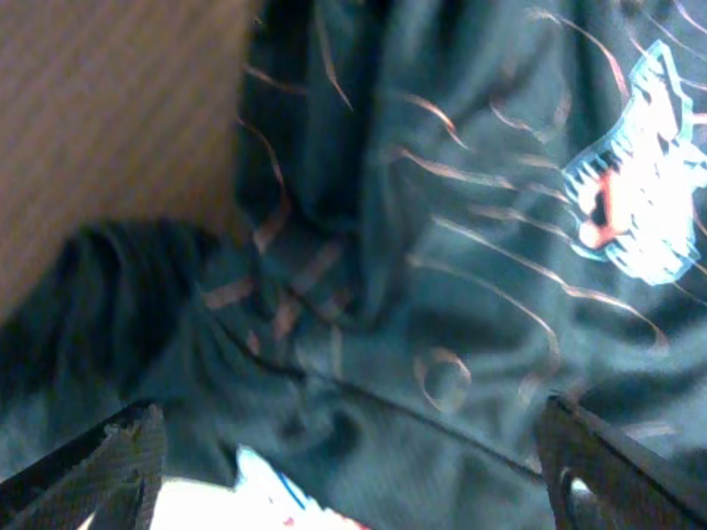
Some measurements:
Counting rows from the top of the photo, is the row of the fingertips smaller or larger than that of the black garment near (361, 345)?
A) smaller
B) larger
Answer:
B)
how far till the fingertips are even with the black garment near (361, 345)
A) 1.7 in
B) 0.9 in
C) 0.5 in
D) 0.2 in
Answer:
A)
